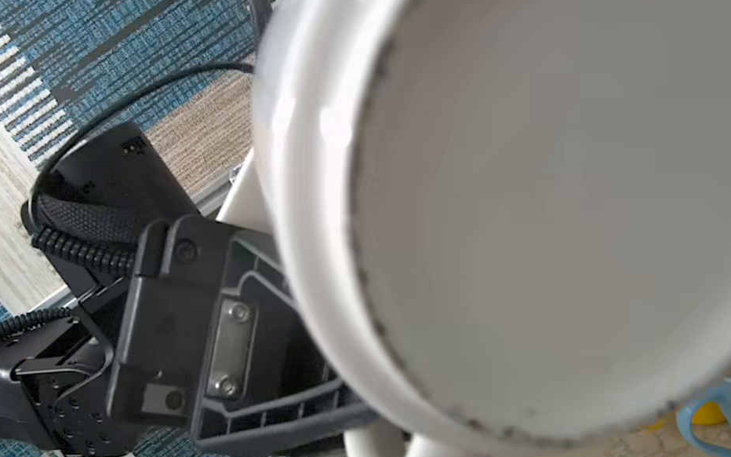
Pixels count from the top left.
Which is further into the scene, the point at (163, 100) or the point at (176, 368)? the point at (163, 100)
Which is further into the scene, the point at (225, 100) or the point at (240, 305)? the point at (225, 100)
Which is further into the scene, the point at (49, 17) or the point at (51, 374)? the point at (49, 17)
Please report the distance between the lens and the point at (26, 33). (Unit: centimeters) 63.4 cm
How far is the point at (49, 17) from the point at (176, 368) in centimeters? 63.0 cm
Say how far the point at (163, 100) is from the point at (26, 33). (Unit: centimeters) 16.9 cm
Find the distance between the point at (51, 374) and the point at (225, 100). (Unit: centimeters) 49.3 cm
